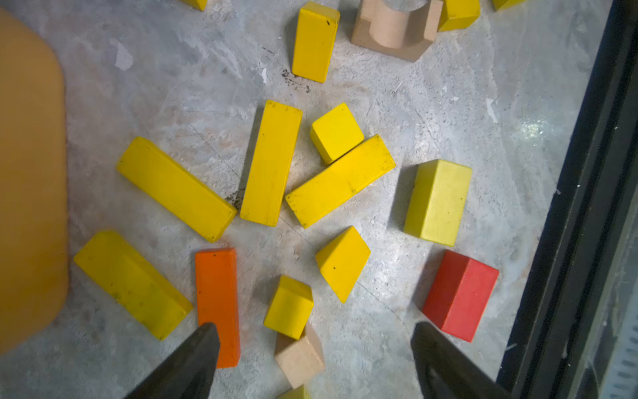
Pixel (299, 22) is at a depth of 16.5 centimeters.
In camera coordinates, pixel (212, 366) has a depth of 8.8 centimeters.
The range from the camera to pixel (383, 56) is 19.3 centimeters.
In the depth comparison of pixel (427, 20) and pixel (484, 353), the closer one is pixel (427, 20).
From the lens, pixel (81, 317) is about 18.5 centimeters away.
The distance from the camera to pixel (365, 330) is 20.1 centimeters.
